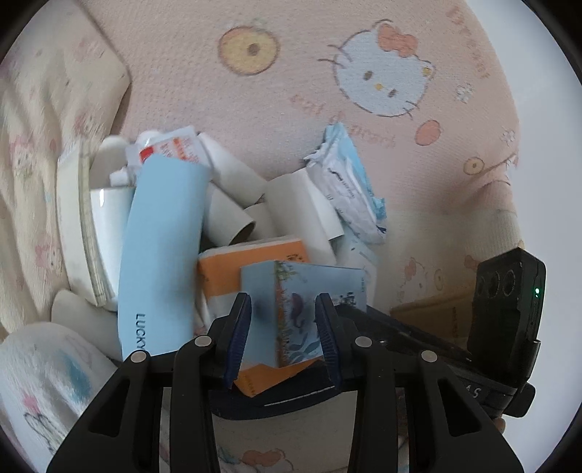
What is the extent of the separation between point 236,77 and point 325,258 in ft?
0.72

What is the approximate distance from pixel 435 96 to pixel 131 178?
0.45 metres

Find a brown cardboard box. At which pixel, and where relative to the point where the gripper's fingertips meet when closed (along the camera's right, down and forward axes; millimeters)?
(429, 312), offset (207, 66, 134)

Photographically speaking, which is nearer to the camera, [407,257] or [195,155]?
[195,155]

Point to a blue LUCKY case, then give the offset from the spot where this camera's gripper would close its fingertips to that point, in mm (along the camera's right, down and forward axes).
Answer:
[159,254], offset (-85, -27, 2)

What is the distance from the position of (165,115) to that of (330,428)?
452 mm

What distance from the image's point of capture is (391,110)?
0.28m

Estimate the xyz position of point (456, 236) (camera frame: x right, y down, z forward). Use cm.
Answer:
(44.5, -1.9, 46.4)

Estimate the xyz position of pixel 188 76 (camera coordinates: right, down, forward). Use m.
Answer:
(-0.109, -0.185, 0.177)

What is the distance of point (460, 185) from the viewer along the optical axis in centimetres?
43.2

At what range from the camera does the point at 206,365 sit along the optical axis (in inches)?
2.67

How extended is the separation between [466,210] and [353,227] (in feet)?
1.35

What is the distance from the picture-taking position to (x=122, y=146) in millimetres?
155

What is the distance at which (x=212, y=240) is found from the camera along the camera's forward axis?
0.19 meters

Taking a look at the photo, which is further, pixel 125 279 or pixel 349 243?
pixel 349 243

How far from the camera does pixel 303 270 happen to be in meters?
0.13

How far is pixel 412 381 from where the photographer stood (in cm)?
6.3

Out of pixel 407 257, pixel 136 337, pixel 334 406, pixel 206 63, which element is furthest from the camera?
pixel 407 257

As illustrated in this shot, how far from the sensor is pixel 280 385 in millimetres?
163
